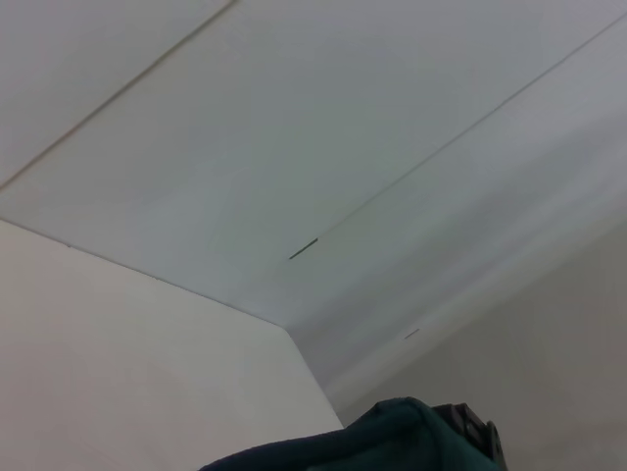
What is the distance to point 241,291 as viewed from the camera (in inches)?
28.70

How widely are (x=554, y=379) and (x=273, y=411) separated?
1036 millimetres

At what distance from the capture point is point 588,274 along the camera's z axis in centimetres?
150.0

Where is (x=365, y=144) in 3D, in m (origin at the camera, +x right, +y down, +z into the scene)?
(0.058, -0.093, 0.592)

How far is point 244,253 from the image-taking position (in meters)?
0.654

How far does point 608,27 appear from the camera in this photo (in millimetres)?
652

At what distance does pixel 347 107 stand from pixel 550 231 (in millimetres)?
808

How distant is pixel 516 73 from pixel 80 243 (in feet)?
1.518

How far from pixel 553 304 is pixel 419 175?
3.185ft

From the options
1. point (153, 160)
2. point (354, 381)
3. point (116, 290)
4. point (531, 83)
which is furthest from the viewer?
point (354, 381)

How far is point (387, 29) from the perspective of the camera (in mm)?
473

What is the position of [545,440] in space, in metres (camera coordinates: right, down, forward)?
(0.576, 0.489, 1.461)

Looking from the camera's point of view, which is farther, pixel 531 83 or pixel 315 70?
pixel 531 83

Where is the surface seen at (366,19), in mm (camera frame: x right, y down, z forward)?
(45, -165, 452)

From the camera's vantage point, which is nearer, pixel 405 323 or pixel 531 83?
pixel 531 83

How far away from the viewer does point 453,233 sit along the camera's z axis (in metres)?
0.923

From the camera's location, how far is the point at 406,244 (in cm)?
86.7

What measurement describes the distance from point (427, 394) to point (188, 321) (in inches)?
42.78

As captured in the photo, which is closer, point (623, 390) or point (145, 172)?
point (145, 172)

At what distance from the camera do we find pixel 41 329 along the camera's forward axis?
1.346ft

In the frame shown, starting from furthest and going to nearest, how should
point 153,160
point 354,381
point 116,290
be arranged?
1. point 354,381
2. point 116,290
3. point 153,160

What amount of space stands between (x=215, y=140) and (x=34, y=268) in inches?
6.54

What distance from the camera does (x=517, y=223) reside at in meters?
1.045
